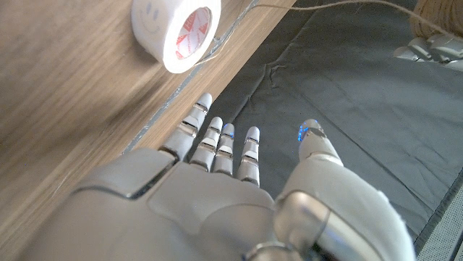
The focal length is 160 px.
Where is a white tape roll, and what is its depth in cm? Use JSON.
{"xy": [174, 24], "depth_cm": 10.5}
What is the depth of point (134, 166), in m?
0.066
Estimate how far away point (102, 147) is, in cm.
17.5
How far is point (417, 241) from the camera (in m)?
0.560
